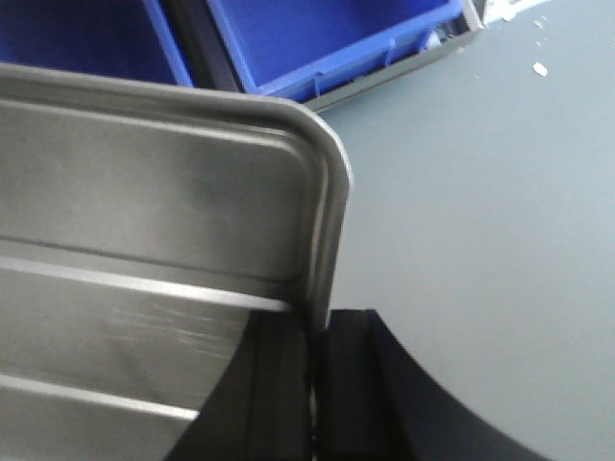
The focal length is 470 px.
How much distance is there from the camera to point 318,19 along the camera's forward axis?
87.9 cm

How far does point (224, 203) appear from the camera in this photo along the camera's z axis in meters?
0.118

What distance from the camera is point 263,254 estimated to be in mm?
123

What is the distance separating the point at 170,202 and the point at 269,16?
83.0 cm

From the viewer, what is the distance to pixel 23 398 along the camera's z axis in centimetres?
16.5

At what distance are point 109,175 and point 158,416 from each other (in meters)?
0.087

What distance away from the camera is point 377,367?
0.296ft

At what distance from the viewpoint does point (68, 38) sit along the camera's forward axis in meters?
0.834

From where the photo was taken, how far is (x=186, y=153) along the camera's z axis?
0.113 meters

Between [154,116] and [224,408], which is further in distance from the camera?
[154,116]

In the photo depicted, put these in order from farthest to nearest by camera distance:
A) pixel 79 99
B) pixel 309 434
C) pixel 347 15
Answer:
pixel 347 15 → pixel 79 99 → pixel 309 434

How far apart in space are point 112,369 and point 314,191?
0.092 meters

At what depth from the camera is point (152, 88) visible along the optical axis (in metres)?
0.104

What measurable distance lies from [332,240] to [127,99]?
0.185ft

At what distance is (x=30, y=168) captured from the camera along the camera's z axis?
4.79 inches

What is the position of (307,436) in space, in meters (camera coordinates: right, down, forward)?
(0.000, 0.035, 0.076)

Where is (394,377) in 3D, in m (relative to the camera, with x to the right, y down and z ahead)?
(0.015, 0.029, 0.085)

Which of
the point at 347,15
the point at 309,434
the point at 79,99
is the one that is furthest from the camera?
the point at 347,15

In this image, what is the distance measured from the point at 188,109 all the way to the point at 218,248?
0.037 meters

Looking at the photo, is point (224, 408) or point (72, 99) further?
point (72, 99)

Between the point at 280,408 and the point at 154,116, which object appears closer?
the point at 280,408

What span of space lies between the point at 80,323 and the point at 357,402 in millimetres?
97

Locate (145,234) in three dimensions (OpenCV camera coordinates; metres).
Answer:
(-0.043, 0.005, 0.126)
